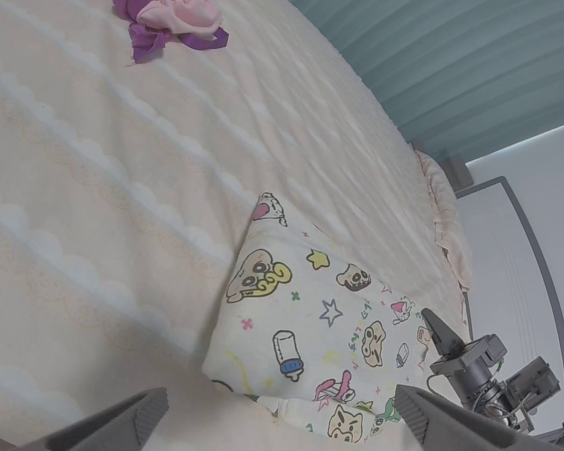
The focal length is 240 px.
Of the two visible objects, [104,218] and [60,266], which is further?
[104,218]

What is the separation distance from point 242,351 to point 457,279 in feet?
4.068

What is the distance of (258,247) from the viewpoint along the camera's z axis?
0.622 feet

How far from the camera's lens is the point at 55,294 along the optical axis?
10.8 cm

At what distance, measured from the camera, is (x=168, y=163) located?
0.671ft

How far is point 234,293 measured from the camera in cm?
16.1

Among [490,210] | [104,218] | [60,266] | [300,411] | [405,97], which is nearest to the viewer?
[60,266]

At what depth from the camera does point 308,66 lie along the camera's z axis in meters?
0.580

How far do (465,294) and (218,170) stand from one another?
1.292 metres

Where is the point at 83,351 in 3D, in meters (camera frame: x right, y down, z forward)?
(-0.120, 0.069, 0.105)

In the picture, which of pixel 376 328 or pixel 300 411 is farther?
pixel 376 328

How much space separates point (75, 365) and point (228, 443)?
0.123m

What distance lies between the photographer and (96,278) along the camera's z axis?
128 millimetres

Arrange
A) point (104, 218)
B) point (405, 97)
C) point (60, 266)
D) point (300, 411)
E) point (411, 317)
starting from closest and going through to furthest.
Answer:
1. point (60, 266)
2. point (104, 218)
3. point (300, 411)
4. point (411, 317)
5. point (405, 97)

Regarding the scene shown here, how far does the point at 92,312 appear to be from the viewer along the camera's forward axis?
4.66 inches

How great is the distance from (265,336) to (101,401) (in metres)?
0.113

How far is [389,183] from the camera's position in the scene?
2.097 feet

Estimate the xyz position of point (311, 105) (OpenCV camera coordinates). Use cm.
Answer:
(5.9, -24.3, 47.5)

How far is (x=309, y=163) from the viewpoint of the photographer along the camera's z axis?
367 mm

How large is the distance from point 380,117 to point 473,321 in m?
1.024

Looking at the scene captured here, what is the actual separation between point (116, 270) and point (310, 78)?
0.582 m

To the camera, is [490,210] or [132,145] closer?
[132,145]

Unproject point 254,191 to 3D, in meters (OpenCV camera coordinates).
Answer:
(-0.030, -0.036, 0.262)
